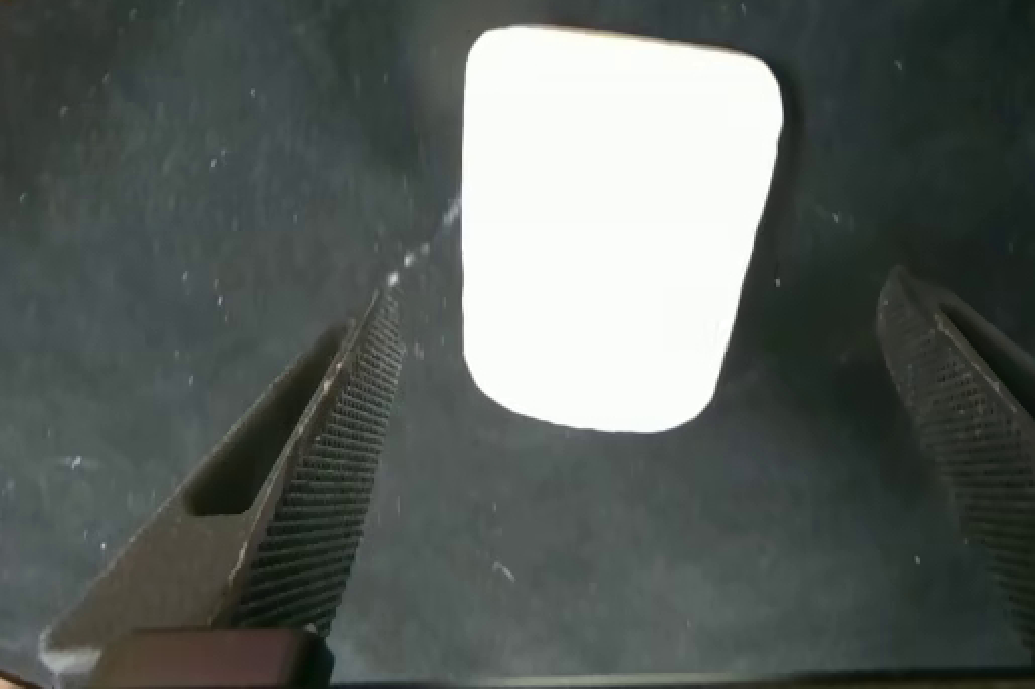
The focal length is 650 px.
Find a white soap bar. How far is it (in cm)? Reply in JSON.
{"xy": [624, 125], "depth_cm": 11.8}
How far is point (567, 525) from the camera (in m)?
0.207
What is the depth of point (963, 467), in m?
0.096
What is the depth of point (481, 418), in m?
0.186
